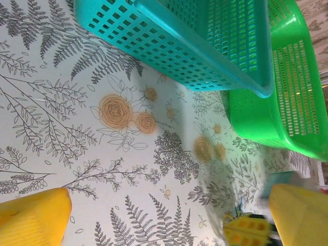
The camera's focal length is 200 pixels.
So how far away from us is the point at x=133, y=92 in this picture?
0.244 m
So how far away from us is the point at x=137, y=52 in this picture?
0.232 m
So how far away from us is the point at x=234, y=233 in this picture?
0.224 m
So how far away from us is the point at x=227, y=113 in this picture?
0.364 m
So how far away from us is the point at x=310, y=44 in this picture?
0.488 m
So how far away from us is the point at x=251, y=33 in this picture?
0.290 m
